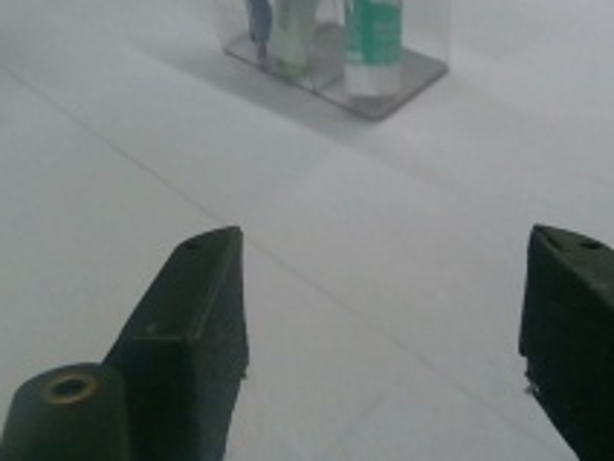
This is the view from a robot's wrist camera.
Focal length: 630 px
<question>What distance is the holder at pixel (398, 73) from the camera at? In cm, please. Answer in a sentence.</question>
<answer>The range from the camera to the holder at pixel (398, 73) is 29.0 cm.</answer>
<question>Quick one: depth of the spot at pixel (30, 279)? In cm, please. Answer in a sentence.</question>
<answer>From the viewpoint of this photo, the spot at pixel (30, 279) is 26.6 cm away.</answer>
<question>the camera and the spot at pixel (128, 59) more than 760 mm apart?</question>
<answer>no</answer>
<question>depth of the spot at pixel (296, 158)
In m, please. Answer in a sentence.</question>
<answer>In this image, the depth of the spot at pixel (296, 158) is roughly 0.291 m.</answer>
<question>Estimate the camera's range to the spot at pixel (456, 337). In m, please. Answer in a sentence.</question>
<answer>The spot at pixel (456, 337) has a depth from the camera of 0.210 m.</answer>
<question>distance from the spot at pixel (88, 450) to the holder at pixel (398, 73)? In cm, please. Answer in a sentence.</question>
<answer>The direct distance between the spot at pixel (88, 450) and the holder at pixel (398, 73) works out to 25.8 cm.</answer>
